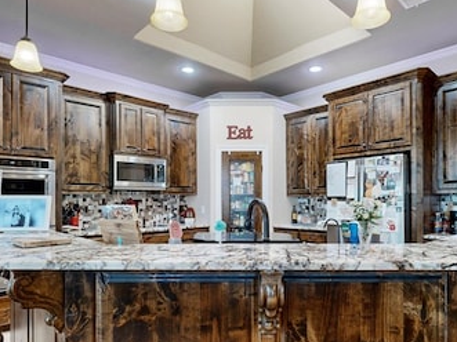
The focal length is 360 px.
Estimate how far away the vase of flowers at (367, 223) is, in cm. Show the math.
Edge pixels: (368, 199), (368, 242)
True span ≈ 24.2 cm
Span in the image = 242 - 199 = 43 px
Distance = focal length * true span / span in the image = 360 * 24.2 / 43 = 202.6 cm
